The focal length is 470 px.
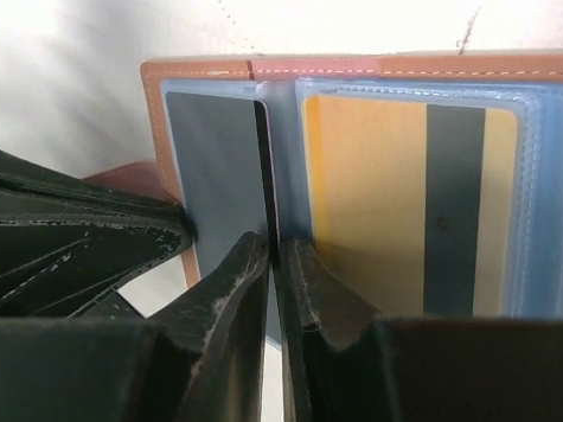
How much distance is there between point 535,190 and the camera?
0.09 meters

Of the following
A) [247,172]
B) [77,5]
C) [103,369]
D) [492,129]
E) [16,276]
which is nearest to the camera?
[103,369]

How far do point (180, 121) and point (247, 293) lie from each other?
0.09m

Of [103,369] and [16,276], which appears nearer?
[103,369]

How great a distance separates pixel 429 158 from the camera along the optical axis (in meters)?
0.10

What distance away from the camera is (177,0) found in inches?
5.96

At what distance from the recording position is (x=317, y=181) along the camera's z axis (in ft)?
0.42

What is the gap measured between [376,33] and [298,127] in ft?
0.10

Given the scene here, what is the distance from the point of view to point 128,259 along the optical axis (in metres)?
0.18

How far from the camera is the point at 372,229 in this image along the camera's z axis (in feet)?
0.40

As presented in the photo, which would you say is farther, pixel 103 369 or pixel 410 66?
pixel 410 66

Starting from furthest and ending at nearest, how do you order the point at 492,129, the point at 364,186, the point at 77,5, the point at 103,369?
the point at 77,5
the point at 364,186
the point at 492,129
the point at 103,369

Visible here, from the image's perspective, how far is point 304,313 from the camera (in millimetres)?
83

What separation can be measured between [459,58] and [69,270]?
150 mm

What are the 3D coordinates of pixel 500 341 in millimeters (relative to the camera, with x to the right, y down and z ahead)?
(15, 9, 33)

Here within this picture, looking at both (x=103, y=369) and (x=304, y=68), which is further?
(x=304, y=68)

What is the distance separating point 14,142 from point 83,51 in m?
0.13

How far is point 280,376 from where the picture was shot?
0.638 feet

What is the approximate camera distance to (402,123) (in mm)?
106

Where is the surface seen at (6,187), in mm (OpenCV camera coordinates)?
(-95, -8, 160)

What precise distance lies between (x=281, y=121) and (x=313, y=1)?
3.3 cm

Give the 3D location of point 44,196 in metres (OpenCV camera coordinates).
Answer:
(-0.084, -0.005, 0.164)
